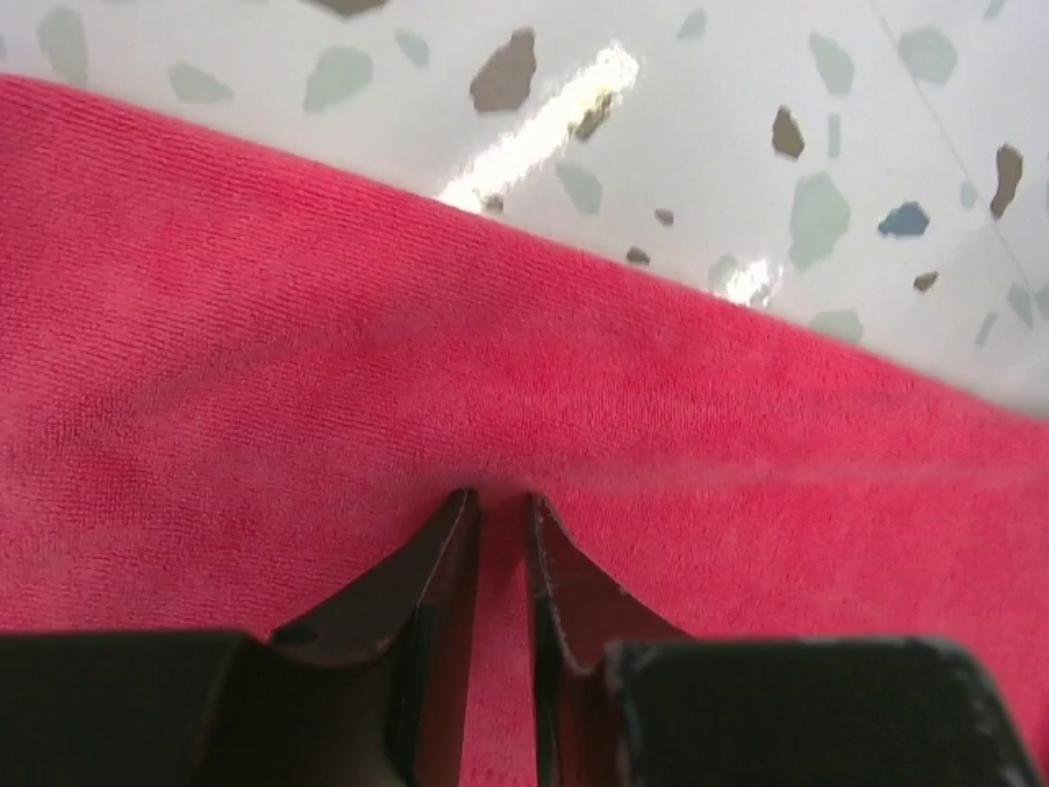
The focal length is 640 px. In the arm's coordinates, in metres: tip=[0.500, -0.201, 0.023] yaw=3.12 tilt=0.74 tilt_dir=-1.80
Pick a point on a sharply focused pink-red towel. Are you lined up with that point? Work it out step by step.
Sharply focused pink-red towel: pixel (264, 348)
Going straight down, the gripper lands at: (498, 502)
Gap right in the image: about -0.050 m
Gap up in the image: about 0.036 m
Image right, in the arm's axes = (cos(yaw), sin(yaw)) = (cos(3.12), sin(3.12)) = (-1.000, 0.022)
Image up, in the arm's axes = (-sin(yaw), cos(yaw)) = (-0.022, -1.000)
Move = gap right * image right + gap up * image up = -0.050 * (-1.000, 0.022) + 0.036 * (-0.022, -1.000) = (0.049, -0.037) m
Goal = tip + move = (0.500, -0.201) + (0.049, -0.037) = (0.549, -0.238) m
Distance to move = sqrt(0.049^2 + (-0.037)^2) = 0.061 m
Lined up (within 0.02 m)? 0.061 >= 0.02, so no
